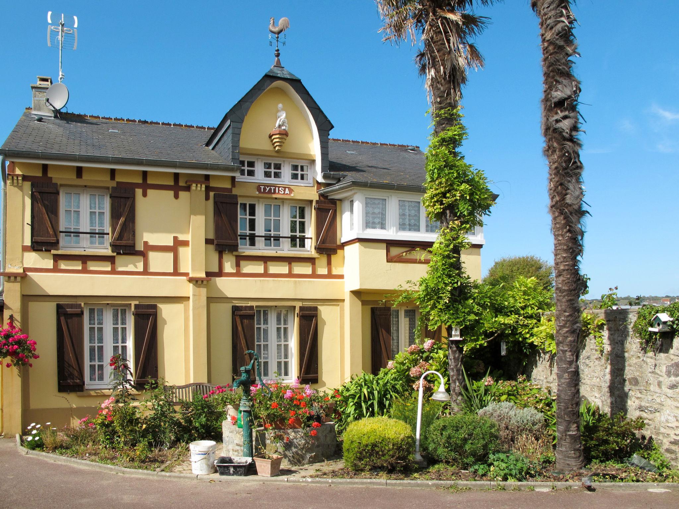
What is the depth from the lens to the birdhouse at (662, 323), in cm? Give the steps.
Opposite edges: (648, 329), (673, 329)
Physical span parallel to the image plane ~ 35.3 cm
Span in pixels = 673 - 648 = 25 px
Focal length ~ 630 px
Distance = focal length * physical span / span in pixels = 630 * 35.3 / 25 = 889.6 cm
